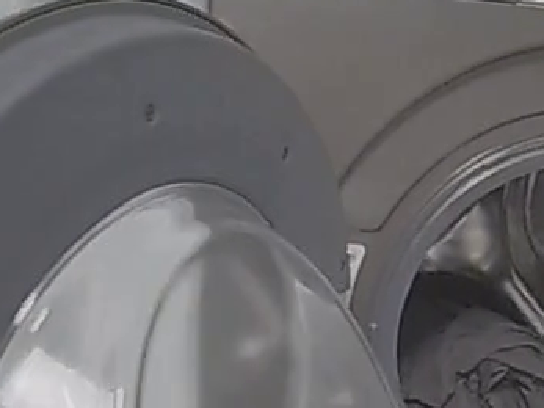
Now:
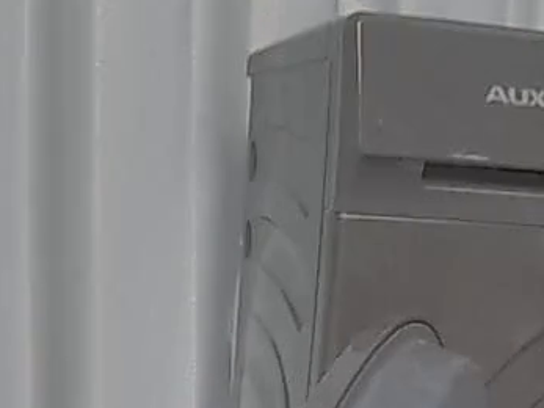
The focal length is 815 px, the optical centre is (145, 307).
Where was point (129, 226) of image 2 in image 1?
hidden
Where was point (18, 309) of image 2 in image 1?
hidden
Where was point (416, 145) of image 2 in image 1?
out of view
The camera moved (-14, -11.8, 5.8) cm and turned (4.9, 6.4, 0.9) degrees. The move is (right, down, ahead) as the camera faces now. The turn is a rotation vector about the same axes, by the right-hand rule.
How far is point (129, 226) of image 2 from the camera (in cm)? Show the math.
Same point in image 1: hidden, so can't triangulate
Depth ≈ 102.2 cm
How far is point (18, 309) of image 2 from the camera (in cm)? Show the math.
Same point in image 1: hidden, so can't triangulate
Depth ≈ 102.0 cm
